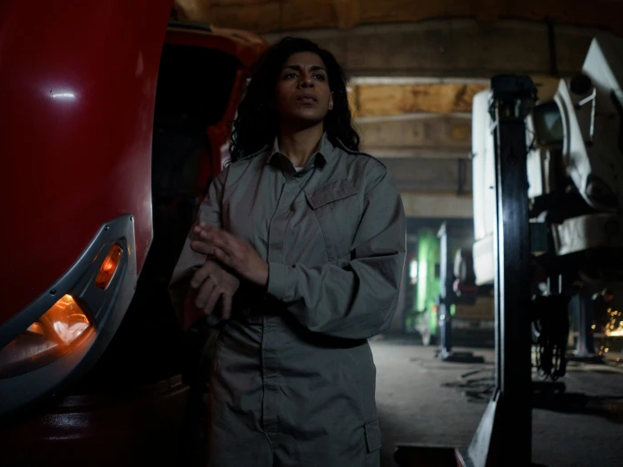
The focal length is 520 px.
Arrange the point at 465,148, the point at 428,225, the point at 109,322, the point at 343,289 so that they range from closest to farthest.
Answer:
the point at 343,289 → the point at 109,322 → the point at 465,148 → the point at 428,225

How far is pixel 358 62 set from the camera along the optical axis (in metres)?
6.52

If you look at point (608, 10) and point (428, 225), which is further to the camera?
point (428, 225)

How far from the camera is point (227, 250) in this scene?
3.51 feet

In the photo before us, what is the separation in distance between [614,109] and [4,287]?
166 inches

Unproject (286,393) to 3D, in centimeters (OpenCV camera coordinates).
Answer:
(-5, 34, 111)

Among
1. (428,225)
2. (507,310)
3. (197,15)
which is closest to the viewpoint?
(507,310)

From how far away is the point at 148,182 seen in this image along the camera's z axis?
4.94ft

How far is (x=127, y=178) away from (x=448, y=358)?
6.79 m

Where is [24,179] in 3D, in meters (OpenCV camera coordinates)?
(-0.67, -0.13, 1.21)

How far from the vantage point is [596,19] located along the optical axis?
20.9ft

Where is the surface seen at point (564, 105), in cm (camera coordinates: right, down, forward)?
(205, -104, 421)

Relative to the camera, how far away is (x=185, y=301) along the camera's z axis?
1.16 metres

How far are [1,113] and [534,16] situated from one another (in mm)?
6833

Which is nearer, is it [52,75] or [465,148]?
[52,75]

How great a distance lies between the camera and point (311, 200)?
4.04ft

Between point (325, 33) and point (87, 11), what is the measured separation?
556cm

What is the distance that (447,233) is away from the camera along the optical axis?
323 inches

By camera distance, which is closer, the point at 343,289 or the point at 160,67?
the point at 343,289

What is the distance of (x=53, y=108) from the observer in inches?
50.0

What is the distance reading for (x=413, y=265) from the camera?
14429 millimetres

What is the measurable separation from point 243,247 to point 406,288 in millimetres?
14233

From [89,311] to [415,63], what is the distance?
610cm
